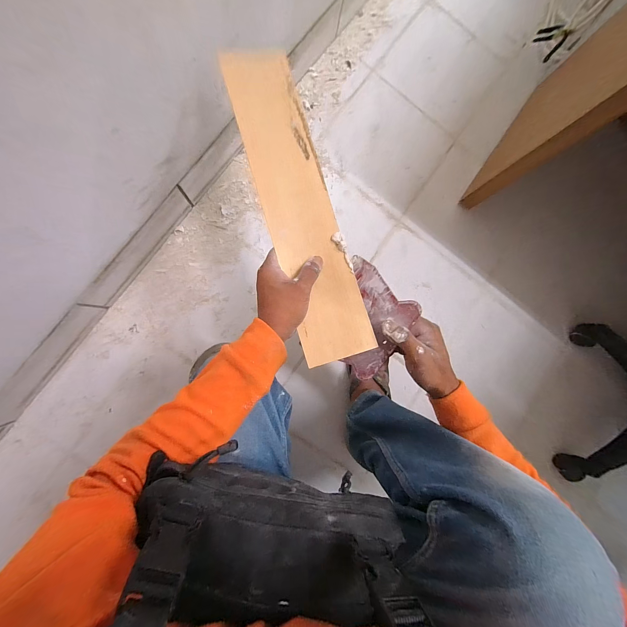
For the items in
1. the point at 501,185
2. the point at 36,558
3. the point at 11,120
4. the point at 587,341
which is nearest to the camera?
the point at 36,558

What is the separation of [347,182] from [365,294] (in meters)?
0.462

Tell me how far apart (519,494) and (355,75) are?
3.099 feet

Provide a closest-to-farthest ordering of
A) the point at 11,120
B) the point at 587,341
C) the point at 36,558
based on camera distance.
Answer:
the point at 36,558
the point at 11,120
the point at 587,341

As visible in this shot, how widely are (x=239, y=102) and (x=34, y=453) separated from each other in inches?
32.24

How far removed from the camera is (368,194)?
0.706m

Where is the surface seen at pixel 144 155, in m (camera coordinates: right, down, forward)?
(-0.267, -0.250, 0.418)

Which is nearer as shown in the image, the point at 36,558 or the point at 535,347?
the point at 36,558

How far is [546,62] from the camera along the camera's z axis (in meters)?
0.765

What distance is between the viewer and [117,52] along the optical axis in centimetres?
30.2

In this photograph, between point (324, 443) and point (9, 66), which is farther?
point (324, 443)

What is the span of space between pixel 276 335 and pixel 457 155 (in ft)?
2.573

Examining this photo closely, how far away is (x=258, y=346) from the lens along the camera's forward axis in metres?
0.308

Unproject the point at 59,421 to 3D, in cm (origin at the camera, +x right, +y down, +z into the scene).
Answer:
(-55.6, 23.7, 57.7)

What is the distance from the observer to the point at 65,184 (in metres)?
0.354

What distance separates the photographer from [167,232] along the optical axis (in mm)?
612

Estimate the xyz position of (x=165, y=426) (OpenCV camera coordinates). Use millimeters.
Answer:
(-155, 118, 277)

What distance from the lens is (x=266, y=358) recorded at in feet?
1.036

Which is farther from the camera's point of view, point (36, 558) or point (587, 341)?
point (587, 341)

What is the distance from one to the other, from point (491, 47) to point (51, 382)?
1.478 meters

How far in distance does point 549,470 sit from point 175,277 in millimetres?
1124

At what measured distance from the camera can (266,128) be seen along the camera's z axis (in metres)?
0.373

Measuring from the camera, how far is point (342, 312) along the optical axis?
1.196 ft
